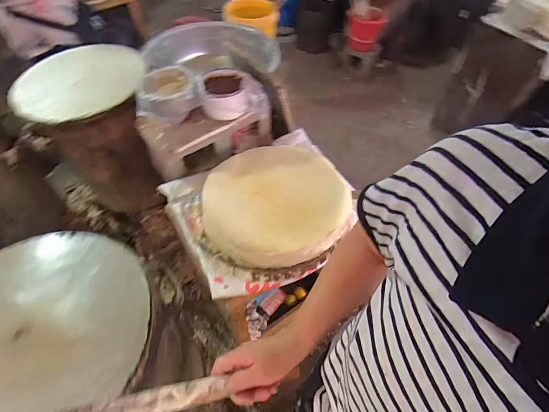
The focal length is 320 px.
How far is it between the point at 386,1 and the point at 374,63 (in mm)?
387

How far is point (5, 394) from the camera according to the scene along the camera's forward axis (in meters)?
0.434

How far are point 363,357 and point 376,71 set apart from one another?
2395 millimetres

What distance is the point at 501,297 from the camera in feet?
0.570

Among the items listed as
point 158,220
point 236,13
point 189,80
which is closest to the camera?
point 189,80

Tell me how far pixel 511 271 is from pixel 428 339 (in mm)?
87

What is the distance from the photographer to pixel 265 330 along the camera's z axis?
3.560 feet

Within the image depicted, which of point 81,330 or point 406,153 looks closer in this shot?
point 81,330

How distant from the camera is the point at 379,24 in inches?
83.89

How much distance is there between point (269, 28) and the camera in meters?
1.558

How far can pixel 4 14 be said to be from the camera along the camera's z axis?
1139 millimetres

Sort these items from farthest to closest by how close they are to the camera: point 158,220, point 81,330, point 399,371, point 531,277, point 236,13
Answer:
point 236,13 > point 158,220 > point 81,330 > point 399,371 > point 531,277

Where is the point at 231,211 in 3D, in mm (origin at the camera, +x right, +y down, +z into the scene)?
(-107, 13, 794)

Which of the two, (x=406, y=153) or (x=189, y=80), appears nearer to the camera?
(x=189, y=80)

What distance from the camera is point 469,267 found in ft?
0.654

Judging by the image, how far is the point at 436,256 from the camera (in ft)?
0.760

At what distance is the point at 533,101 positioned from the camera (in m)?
1.575

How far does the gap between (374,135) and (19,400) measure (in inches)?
81.89

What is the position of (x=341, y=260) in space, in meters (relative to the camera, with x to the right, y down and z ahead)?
(0.097, 0.079, 0.459)

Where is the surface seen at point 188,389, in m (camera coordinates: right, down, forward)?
(-0.111, 0.236, 0.406)

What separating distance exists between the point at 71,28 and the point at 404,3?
199.0 cm

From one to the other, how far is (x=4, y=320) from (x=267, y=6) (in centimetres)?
159.7

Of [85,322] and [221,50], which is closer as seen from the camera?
[85,322]
